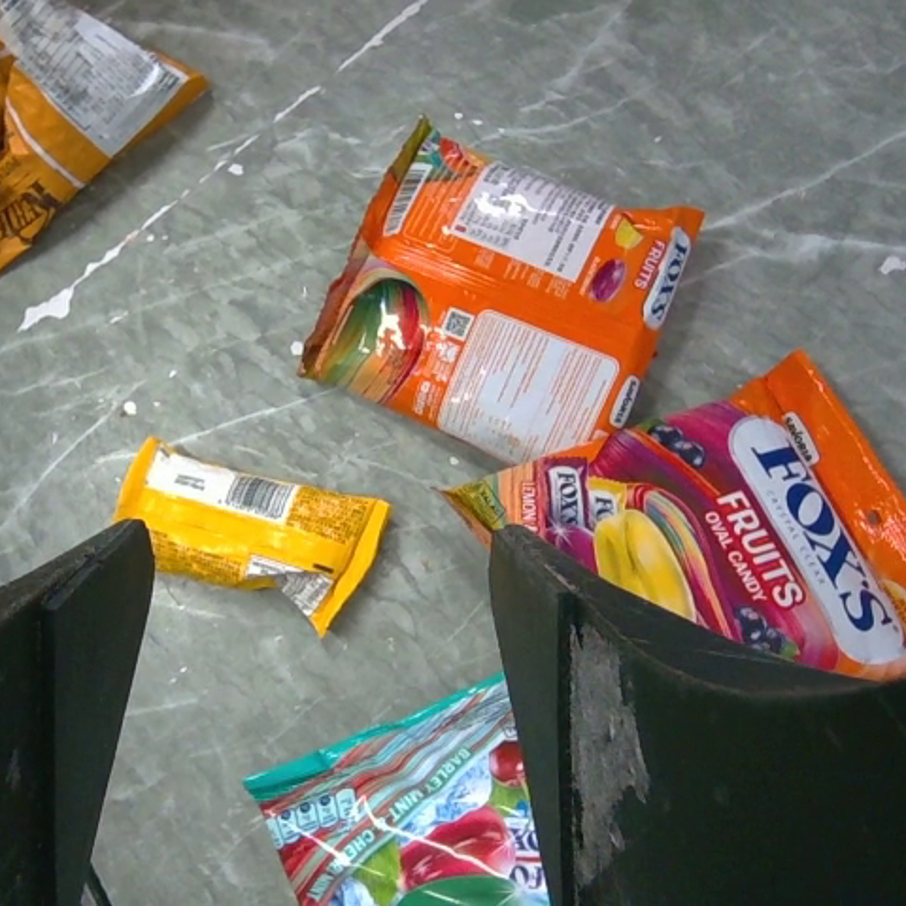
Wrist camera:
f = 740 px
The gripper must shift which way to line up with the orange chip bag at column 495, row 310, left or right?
right

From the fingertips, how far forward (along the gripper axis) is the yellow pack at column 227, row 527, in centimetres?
10.6 cm

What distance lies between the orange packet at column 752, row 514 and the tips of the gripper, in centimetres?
20.0 cm

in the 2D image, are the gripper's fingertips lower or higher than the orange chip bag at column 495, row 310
lower

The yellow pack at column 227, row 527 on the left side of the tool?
yes

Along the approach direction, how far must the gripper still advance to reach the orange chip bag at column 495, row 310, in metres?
0.166 m

